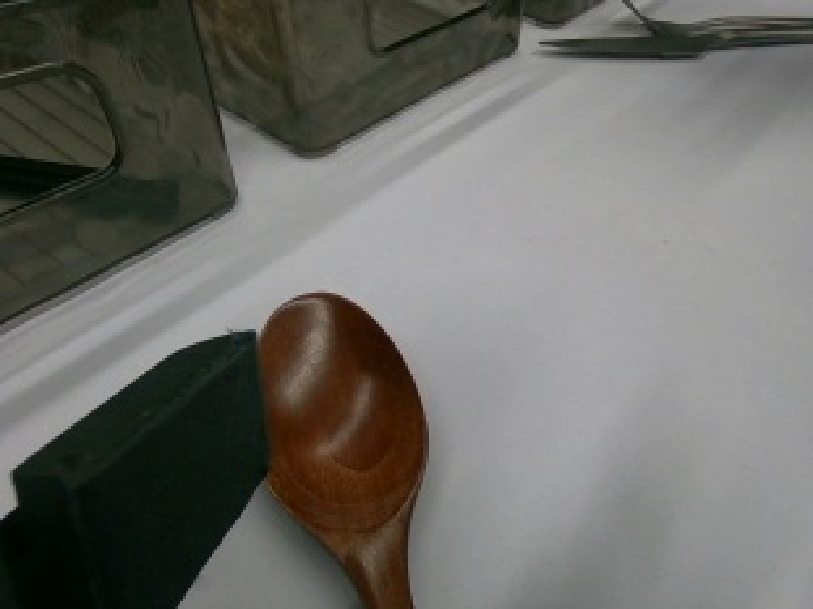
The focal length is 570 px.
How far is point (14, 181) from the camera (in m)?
0.191
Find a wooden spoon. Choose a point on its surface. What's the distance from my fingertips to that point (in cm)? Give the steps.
Where the fingertips would meet: pixel (540, 351), depth ≈ 11.4 cm
Wooden spoon: pixel (346, 419), depth ≈ 14.4 cm
Forward = object depth - fingertip depth = 14.4 - 11.4 = 3.0 cm
Right of the fingertips ≈ -4.6 cm
Down from the fingertips ≈ 1.9 cm
Straight-line distance = √(forward² + right² + down²) = √(3.0² + (-4.6)² + 1.9²) = 5.8 cm
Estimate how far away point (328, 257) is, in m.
0.193
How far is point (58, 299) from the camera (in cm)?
16.9
